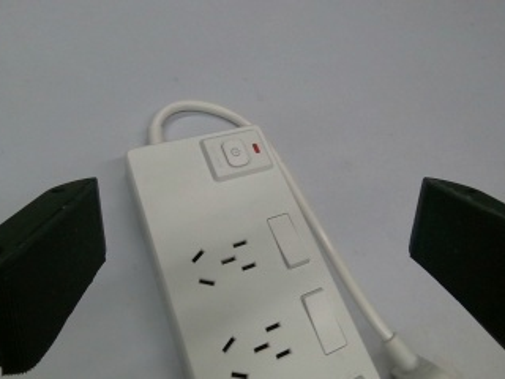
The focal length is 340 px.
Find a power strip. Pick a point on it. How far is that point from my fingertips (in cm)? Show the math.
Where the fingertips would meet: at (265, 195), depth ≈ 11.2 cm
Power strip: at (261, 319), depth ≈ 16.6 cm
Forward = object depth - fingertip depth = 16.6 - 11.2 = 5.4 cm
Right of the fingertips ≈ 0.3 cm
Down from the fingertips ≈ 6.1 cm
Straight-line distance = √(forward² + right² + down²) = √(5.4² + 0.3² + 6.1²) = 8.2 cm
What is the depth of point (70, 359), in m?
0.163
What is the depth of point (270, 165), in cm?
20.6
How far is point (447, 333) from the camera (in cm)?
20.9
